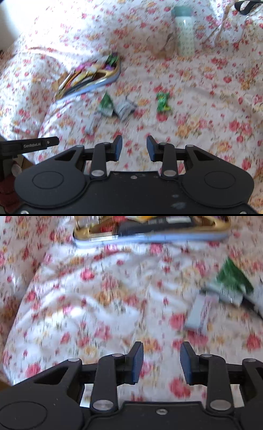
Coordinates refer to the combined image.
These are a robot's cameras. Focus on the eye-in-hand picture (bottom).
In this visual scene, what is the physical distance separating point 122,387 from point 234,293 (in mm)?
201

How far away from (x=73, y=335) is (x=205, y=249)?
0.264 metres

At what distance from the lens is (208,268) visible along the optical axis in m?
0.301

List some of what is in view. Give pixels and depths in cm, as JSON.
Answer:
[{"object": "bed", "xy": [97, 297], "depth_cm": 30.4}, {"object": "tin", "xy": [150, 236], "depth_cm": 31.7}]

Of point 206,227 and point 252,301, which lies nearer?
point 252,301

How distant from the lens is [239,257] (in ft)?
1.002

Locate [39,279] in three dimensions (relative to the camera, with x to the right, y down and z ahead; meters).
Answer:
(-0.175, -0.075, 0.339)

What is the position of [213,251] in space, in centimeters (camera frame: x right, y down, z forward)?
(14.3, -12.6, 31.3)

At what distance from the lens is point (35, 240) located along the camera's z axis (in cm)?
37.4

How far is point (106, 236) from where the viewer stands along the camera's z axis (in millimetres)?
325

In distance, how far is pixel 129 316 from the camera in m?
0.282

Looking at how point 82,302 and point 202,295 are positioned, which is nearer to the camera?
point 202,295

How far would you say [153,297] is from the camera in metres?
0.292

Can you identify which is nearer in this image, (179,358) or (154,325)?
(179,358)

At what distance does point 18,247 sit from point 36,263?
0.081 meters

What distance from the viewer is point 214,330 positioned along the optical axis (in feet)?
0.840

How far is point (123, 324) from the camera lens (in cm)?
27.8

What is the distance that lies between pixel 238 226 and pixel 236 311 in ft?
0.694
